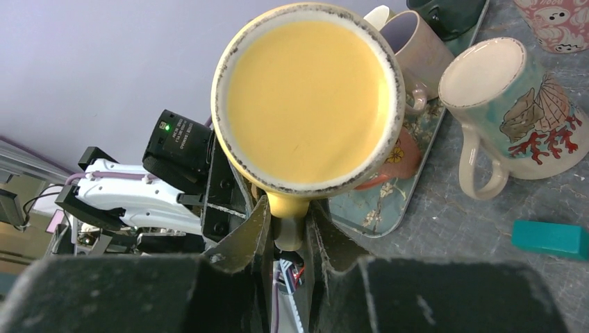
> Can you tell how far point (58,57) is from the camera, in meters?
0.581
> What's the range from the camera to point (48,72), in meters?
0.589
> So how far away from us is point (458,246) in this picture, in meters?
0.355
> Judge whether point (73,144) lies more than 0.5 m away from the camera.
yes
